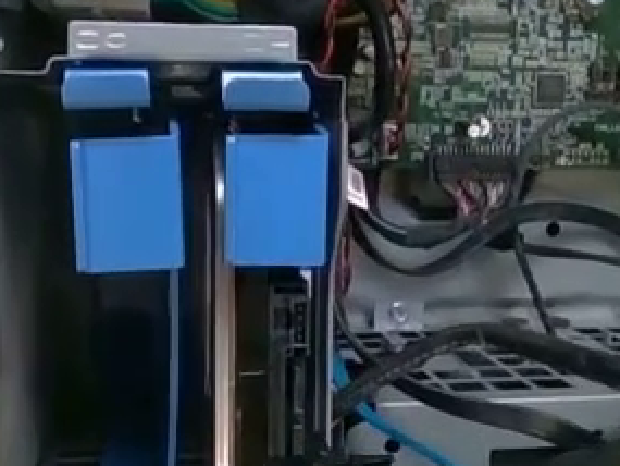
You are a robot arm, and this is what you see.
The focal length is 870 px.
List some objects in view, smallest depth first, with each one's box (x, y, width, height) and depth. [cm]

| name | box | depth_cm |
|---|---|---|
| black cable | [333, 305, 267, 144] | 23.3 |
| black cable | [359, 172, 117, 78] | 31.2 |

